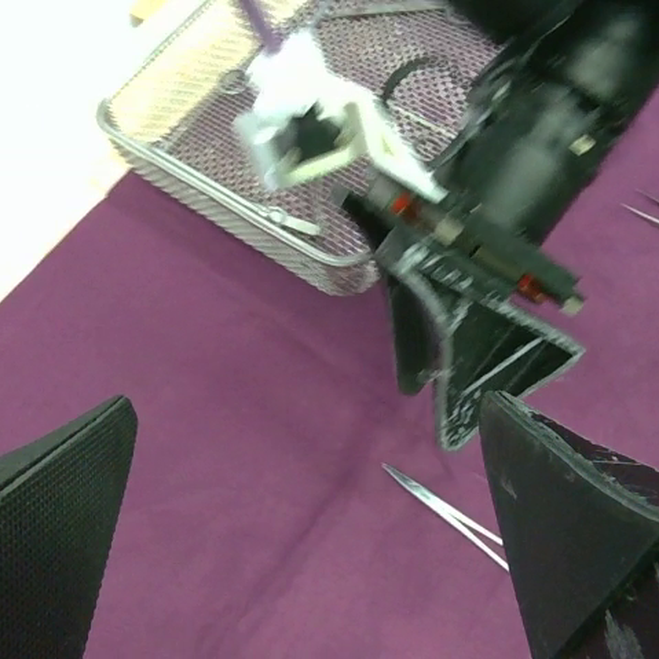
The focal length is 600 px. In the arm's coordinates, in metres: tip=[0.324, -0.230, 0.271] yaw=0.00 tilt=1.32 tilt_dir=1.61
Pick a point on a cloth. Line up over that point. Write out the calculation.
Cloth: at (282, 560)
Going straight down, the gripper lands at: (367, 532)
Error right in the picture ~ -0.053 m
Error up in the picture ~ -0.016 m
Picture right, in the arm's axes = (cos(yaw), sin(yaw)) = (cos(0.00), sin(0.00)) = (1.000, 0.000)
Picture up, in the arm's axes = (-sin(yaw), cos(yaw)) = (0.000, 1.000)
Move = error right * picture right + error up * picture up = -0.053 * (1.000, 0.000) + (-0.016) * (0.000, 1.000) = (-0.053, -0.016) m
New position = tip + move = (0.324, -0.230) + (-0.053, -0.016) = (0.271, -0.246) m
Length of the move = sqrt((-0.053)**2 + (-0.016)**2) = 0.055 m
Lined up before the move (within 0.02 m)? 0.055 >= 0.02, so no
